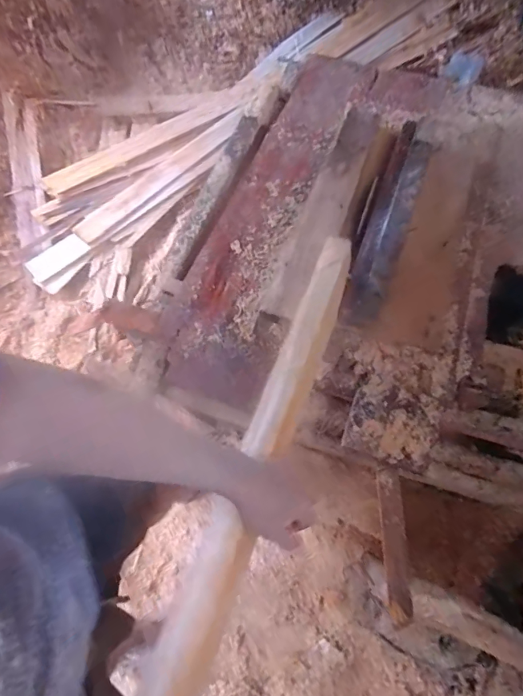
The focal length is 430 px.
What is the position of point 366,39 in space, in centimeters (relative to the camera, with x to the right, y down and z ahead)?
(51.6, -152.0, 210.0)

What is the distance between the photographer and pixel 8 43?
1.636m

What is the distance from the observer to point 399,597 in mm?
654

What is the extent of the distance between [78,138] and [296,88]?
965 mm

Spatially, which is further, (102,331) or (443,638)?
(102,331)

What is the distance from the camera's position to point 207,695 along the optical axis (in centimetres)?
101.4

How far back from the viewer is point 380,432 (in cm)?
73.0

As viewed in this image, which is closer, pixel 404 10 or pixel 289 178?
pixel 289 178

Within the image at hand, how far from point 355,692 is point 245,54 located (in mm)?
2471

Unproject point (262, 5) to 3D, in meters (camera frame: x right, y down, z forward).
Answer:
(0.008, -1.811, 2.255)

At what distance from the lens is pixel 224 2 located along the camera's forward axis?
2173mm

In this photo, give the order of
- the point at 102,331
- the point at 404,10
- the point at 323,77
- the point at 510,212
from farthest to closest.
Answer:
the point at 404,10, the point at 102,331, the point at 323,77, the point at 510,212

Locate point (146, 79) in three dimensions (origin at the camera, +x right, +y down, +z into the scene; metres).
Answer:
(-0.500, -1.172, 1.863)

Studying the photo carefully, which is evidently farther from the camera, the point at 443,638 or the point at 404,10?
the point at 404,10

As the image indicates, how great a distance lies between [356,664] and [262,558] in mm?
317

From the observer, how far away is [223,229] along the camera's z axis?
936mm

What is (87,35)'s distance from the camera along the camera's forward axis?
175.0 centimetres

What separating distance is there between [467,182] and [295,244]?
0.458m

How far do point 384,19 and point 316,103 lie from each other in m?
1.494

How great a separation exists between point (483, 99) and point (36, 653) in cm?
146.3

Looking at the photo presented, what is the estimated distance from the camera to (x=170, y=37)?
1.984 m

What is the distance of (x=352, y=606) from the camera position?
1.026 metres

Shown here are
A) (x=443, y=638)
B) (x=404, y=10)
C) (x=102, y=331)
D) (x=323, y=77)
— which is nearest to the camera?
(x=443, y=638)
